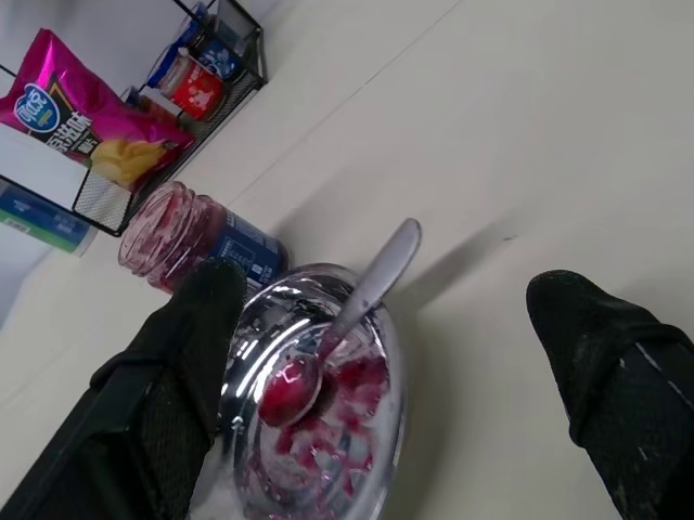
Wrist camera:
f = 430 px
Operator: closer one? pixel (560, 197) / pixel (432, 472)
Robot: pixel (432, 472)
Operator: which is nearer, pixel (198, 431) or pixel (164, 249)
Robot: pixel (198, 431)
Operator: Work out how far pixel (259, 275) is from the camera's viewpoint.
Robot: 26.3 centimeters
Operator: Can you tell how far pixel (580, 361) is from the camera?
Robot: 7.8 centimeters
Operator: In this picture, how far from the camera is pixel (202, 75)?
Robot: 53.4 centimeters
